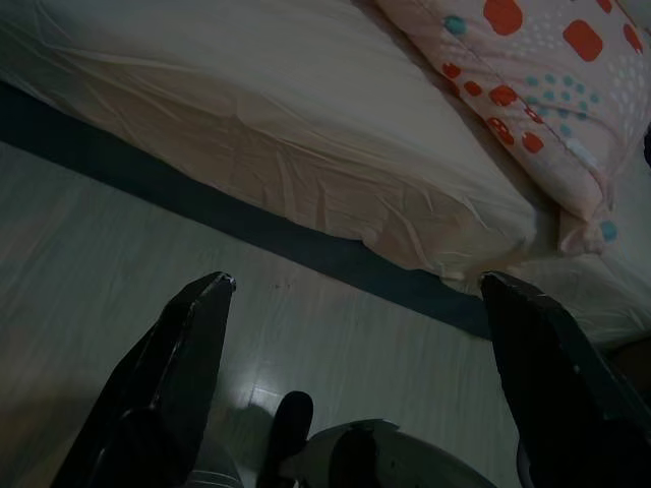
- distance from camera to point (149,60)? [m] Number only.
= 0.47
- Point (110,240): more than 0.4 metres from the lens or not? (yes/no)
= Yes.
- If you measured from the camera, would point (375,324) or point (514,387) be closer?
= point (514,387)
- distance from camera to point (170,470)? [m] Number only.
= 0.07
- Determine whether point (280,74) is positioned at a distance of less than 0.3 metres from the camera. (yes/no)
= No.
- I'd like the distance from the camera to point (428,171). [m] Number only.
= 0.54
